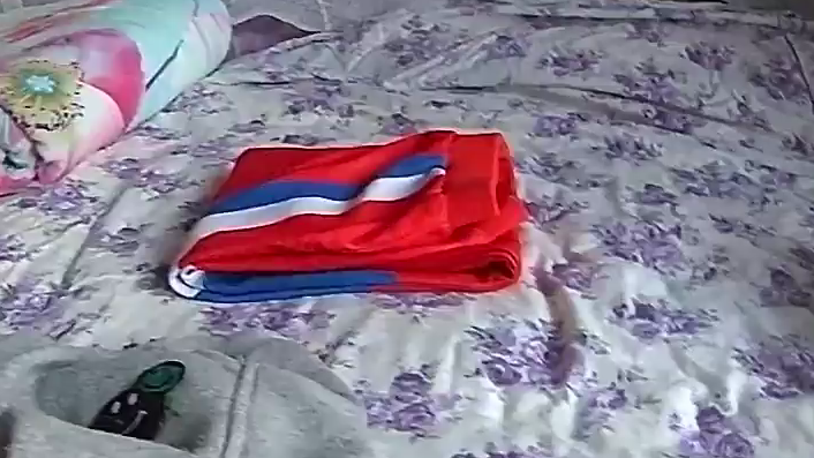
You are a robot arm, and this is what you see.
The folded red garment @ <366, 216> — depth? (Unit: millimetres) 451 millimetres
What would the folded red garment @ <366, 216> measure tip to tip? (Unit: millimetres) 219 millimetres
